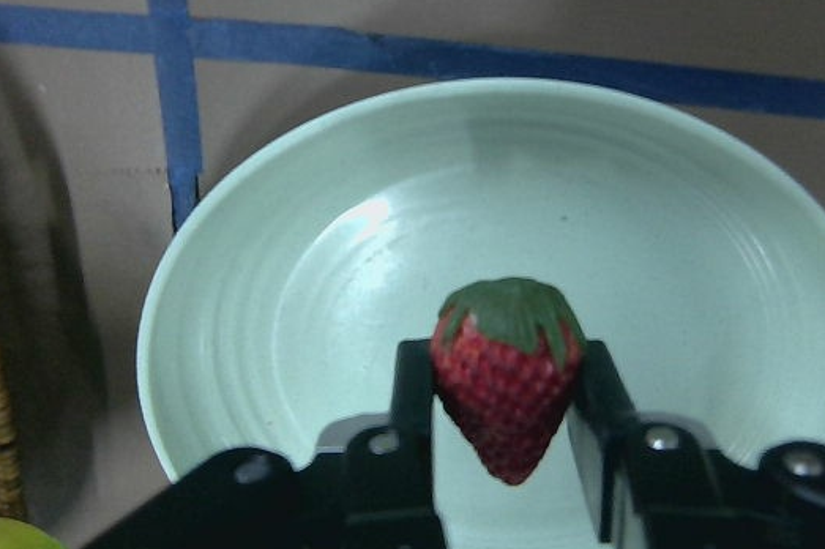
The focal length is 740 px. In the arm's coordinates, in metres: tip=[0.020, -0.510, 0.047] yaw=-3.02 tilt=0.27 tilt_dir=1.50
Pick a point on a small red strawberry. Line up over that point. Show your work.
Small red strawberry: at (507, 347)
Going straight down, the gripper lands at: (504, 383)
Error right in the picture ≈ 0.000 m
Error up in the picture ≈ 0.020 m
Picture right, in the arm's axes = (cos(yaw), sin(yaw)) = (cos(-3.02), sin(-3.02)) = (-0.993, -0.121)
Picture up, in the arm's axes = (-sin(yaw), cos(yaw)) = (0.121, -0.993)
Move = error right * picture right + error up * picture up = 0.000 * (-0.993, -0.121) + 0.020 * (0.121, -0.993) = (0.002, -0.020) m
New position = tip + move = (0.020, -0.510) + (0.002, -0.020) = (0.022, -0.530) m
Length of the move = sqrt(0.002^2 + (-0.020)^2) = 0.02010 m
Lined up to begin with (within 0.02 m)? 0.02010 >= 0.02, so no
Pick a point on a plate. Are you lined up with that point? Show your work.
Plate: at (724, 292)
Going straight down, the gripper lands at: (504, 383)
Error right in the picture ≈ 0.058 m
Error up in the picture ≈ -0.004 m
Picture right, in the arm's axes = (cos(yaw), sin(yaw)) = (cos(-3.02), sin(-3.02)) = (-0.993, -0.121)
Picture up, in the arm's axes = (-sin(yaw), cos(yaw)) = (0.121, -0.993)
Move = error right * picture right + error up * picture up = 0.058 * (-0.993, -0.121) + (-0.004) * (0.121, -0.993) = (-0.058, -0.003) m
New position = tip + move = (0.020, -0.510) + (-0.058, -0.003) = (-0.038, -0.513) m
Length of the move = sqrt((-0.058)^2 + (-0.003)^2) = 0.058 m
Lined up (within 0.02 m)? 0.058 >= 0.02, so no
